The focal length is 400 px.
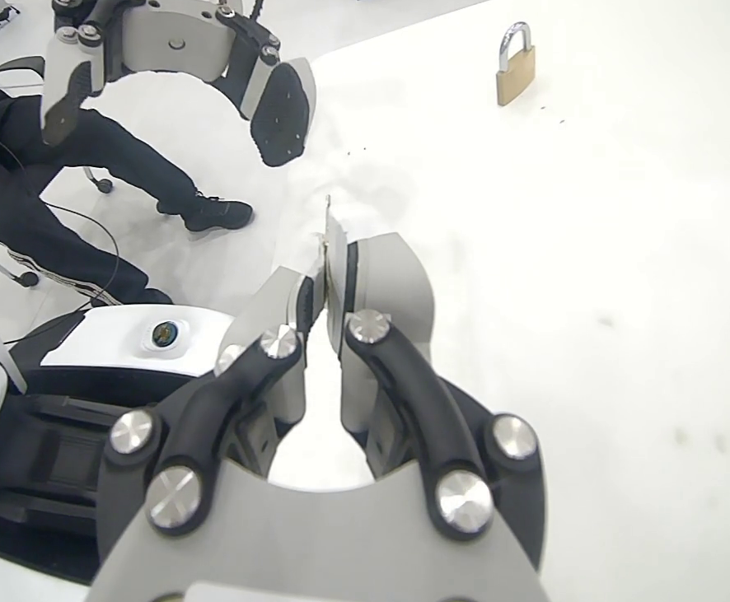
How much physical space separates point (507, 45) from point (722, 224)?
197 millimetres

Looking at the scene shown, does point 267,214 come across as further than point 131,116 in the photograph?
No

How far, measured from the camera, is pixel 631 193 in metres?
0.279

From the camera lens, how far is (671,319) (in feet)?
0.790

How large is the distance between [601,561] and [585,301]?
0.435 ft

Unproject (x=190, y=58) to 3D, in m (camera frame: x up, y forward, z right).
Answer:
(0.128, 0.178, -0.090)

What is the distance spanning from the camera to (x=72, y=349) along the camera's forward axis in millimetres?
718

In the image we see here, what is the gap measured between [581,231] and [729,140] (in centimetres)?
12.5

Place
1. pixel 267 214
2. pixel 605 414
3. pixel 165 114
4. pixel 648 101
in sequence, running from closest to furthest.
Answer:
pixel 605 414, pixel 648 101, pixel 267 214, pixel 165 114

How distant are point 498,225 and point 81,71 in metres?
0.276

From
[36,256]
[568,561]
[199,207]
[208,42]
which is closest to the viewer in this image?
[208,42]

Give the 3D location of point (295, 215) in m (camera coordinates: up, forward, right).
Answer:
(0.081, 0.361, -0.062)

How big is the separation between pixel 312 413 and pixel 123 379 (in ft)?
1.883

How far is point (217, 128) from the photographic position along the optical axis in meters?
1.652

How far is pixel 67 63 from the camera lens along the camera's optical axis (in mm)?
140

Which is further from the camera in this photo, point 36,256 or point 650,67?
point 36,256

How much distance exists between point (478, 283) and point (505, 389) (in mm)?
71

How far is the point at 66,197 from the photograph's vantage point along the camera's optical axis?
1610mm

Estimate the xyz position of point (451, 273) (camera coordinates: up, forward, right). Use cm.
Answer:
(2.1, 29.1, 6.3)

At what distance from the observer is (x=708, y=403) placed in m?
0.219

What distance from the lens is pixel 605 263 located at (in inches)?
10.40

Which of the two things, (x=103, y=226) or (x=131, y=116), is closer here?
(x=103, y=226)

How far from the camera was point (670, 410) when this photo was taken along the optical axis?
22.3cm
